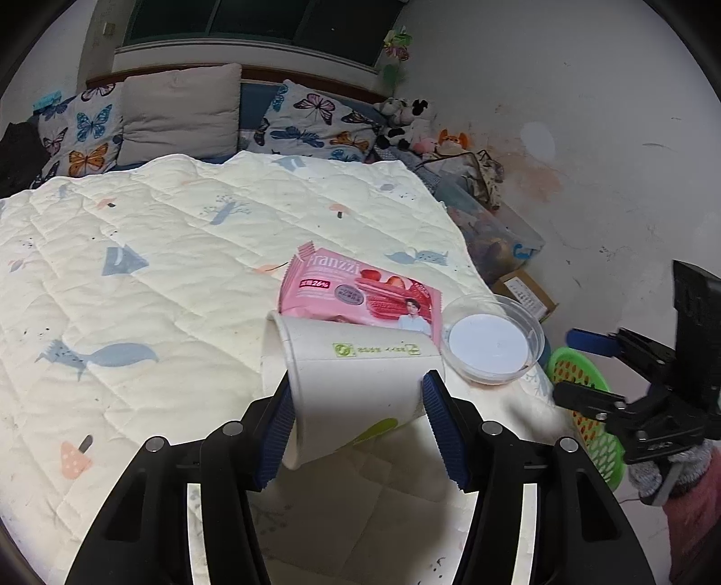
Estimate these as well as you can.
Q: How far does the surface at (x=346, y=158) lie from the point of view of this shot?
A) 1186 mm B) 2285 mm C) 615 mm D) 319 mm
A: A) 1186 mm
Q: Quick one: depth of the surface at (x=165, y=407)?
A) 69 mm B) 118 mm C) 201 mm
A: B) 118 mm
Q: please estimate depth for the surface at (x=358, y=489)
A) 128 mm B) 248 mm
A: A) 128 mm
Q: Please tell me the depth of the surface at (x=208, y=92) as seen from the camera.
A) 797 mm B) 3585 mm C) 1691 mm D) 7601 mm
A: A) 797 mm
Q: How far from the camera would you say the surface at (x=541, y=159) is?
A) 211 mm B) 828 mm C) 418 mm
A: B) 828 mm
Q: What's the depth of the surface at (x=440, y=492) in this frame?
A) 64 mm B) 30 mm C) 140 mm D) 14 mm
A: C) 140 mm
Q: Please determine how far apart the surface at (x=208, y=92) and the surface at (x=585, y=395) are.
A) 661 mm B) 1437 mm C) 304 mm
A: B) 1437 mm
